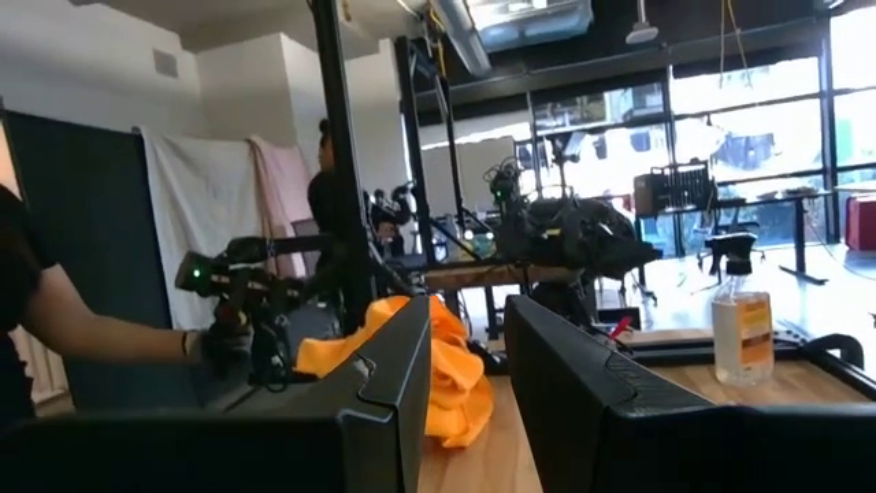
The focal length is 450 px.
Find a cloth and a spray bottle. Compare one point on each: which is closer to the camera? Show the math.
Cloth: at (281, 170), depth ≈ 392.6 cm
Spray bottle: at (741, 301), depth ≈ 63.3 cm
Compare the depths: 63.3 < 392.6
Closer to the camera: spray bottle
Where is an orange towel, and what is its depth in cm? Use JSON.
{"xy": [460, 396], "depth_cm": 57.1}
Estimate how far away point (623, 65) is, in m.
4.538
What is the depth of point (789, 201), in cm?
427.9
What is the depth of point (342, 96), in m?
0.799
